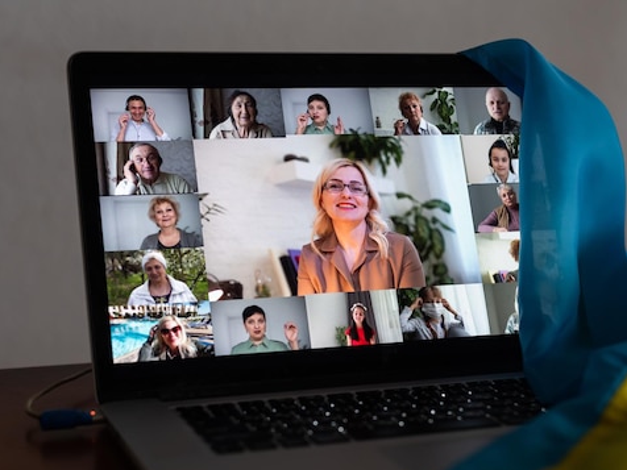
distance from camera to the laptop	1.097 m
